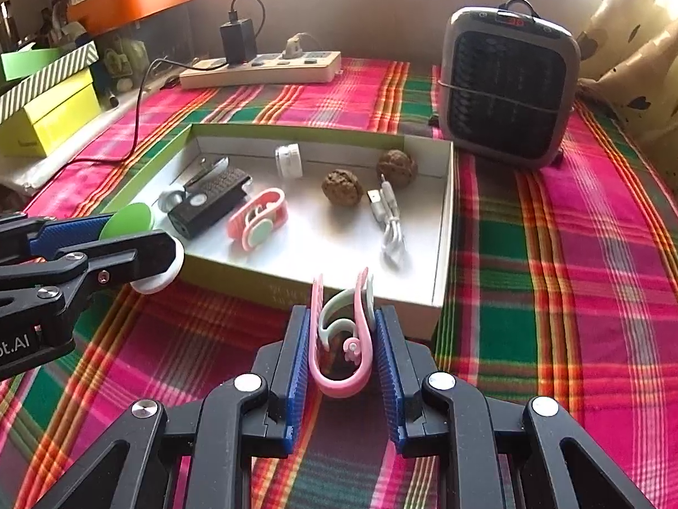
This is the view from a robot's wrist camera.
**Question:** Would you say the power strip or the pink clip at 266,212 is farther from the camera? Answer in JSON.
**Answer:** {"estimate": "power strip"}

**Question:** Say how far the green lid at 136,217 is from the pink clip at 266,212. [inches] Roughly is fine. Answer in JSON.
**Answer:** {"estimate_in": 4}

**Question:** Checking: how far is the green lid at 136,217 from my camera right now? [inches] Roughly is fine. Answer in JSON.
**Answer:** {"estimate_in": 5}

